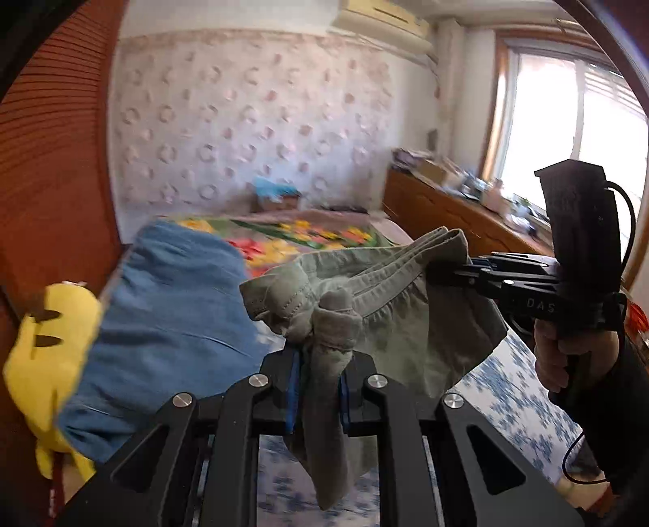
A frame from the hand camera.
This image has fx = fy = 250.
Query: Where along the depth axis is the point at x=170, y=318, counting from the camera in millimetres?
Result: 179 millimeters
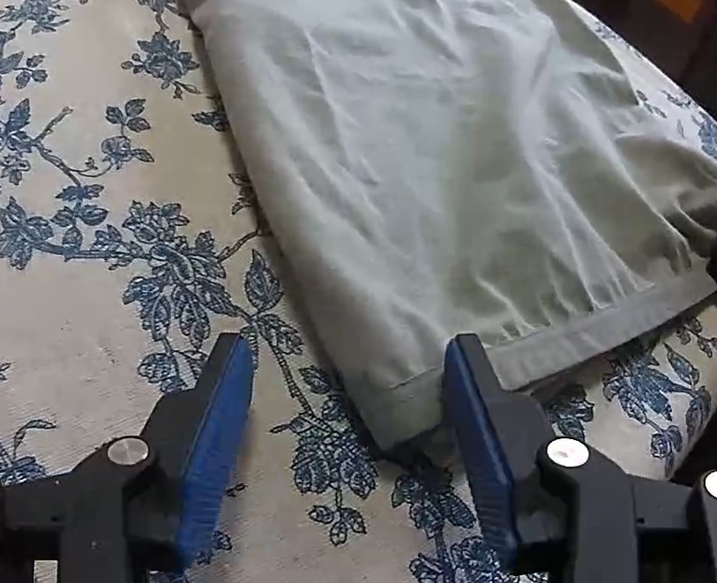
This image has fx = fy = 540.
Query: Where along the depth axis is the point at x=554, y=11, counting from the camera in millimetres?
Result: 278 millimeters
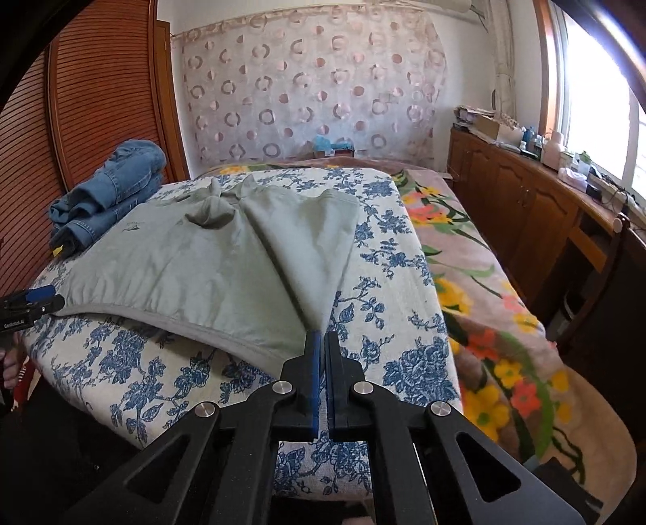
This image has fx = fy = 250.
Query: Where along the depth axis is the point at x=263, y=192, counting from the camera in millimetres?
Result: 328 millimeters
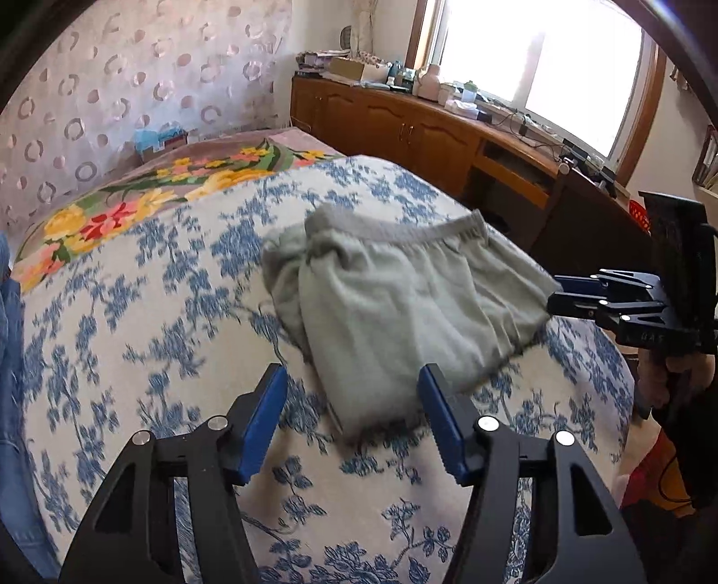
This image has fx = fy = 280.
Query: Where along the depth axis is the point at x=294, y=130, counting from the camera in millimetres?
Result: 1178 millimeters
